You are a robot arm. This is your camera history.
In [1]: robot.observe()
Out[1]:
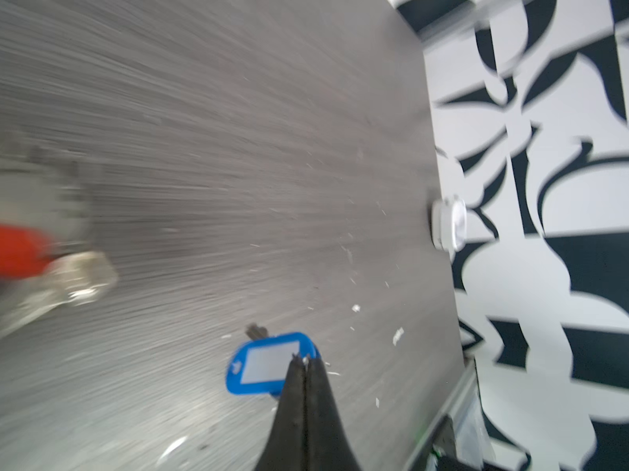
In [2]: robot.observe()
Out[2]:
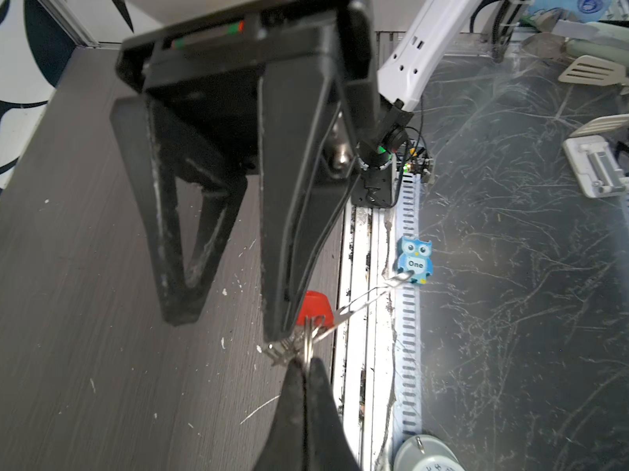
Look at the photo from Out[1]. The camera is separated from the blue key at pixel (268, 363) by 5.0in.
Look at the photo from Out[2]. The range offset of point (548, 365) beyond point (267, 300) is 12.6in.
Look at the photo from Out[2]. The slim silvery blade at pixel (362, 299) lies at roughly 17.3in from the camera.
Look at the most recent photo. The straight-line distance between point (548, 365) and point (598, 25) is 22.5in.
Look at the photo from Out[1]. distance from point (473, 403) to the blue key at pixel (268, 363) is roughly 25.8in
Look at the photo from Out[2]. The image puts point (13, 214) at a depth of 19.9in.
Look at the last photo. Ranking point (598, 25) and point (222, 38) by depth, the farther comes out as point (598, 25).
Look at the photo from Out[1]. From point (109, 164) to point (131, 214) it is 1.2in.
